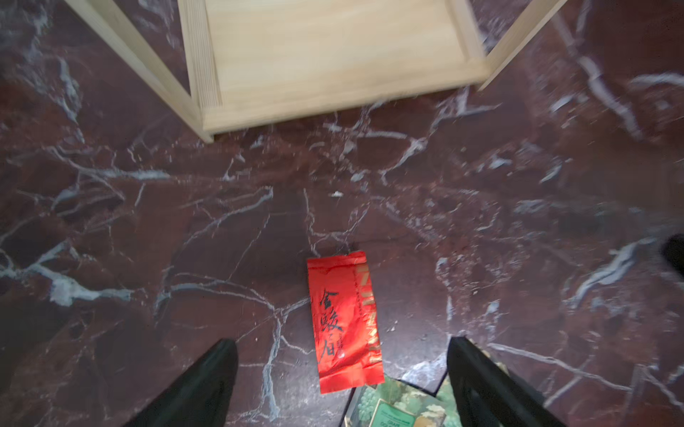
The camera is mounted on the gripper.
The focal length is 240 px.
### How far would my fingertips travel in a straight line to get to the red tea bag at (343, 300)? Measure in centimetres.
11.6 centimetres from the fingertips.

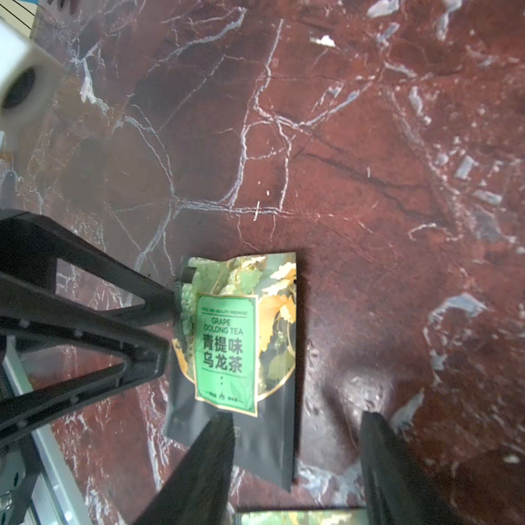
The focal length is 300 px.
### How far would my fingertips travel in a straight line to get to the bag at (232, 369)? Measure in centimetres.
5.1 centimetres from the fingertips.

